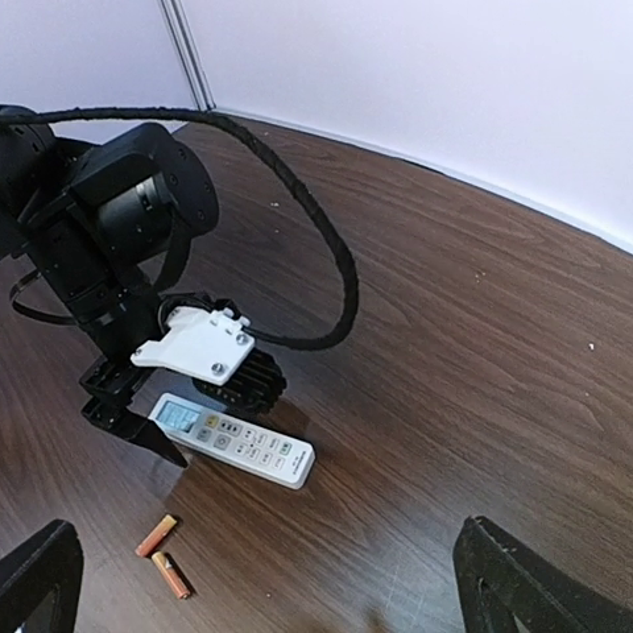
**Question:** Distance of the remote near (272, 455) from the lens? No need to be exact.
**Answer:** roughly 34 centimeters

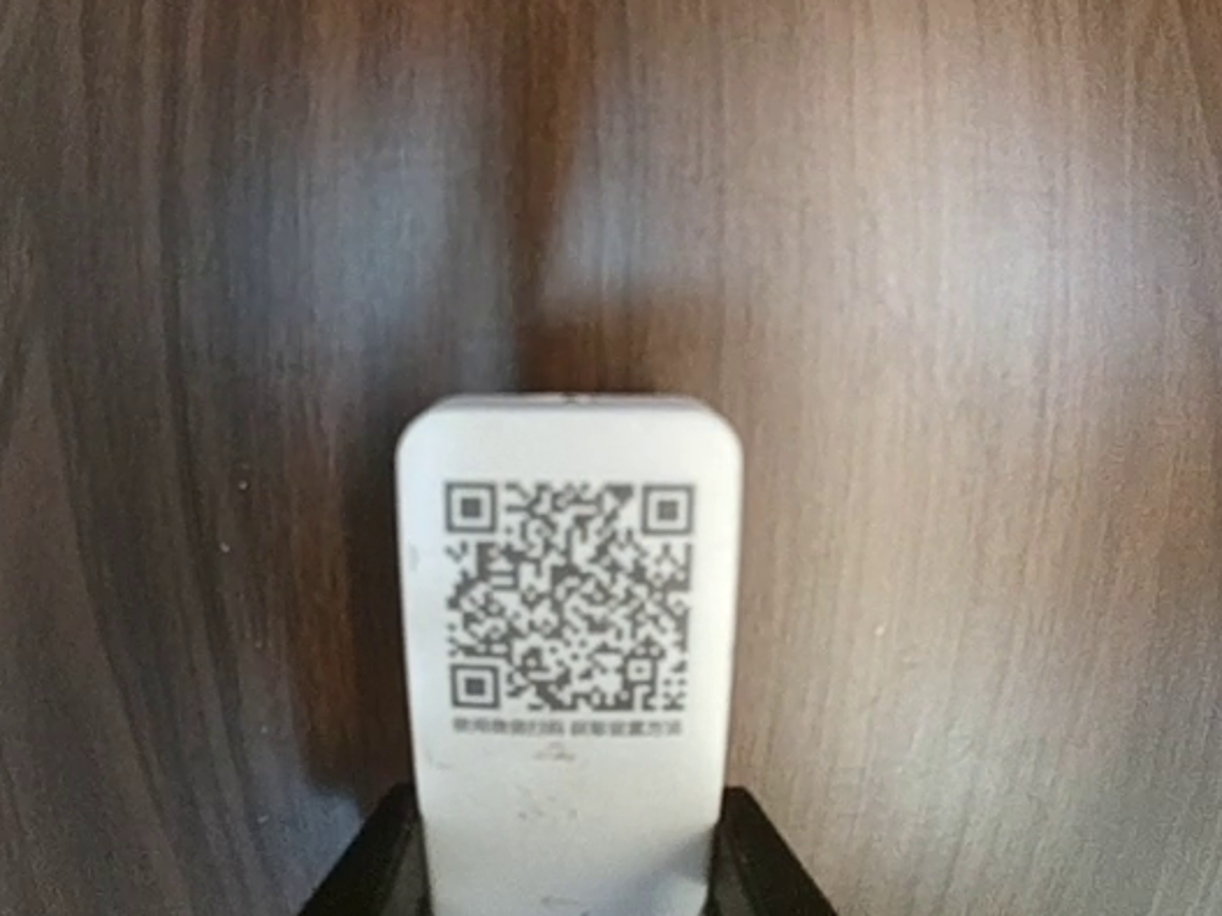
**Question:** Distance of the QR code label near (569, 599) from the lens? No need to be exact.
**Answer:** roughly 8 centimeters

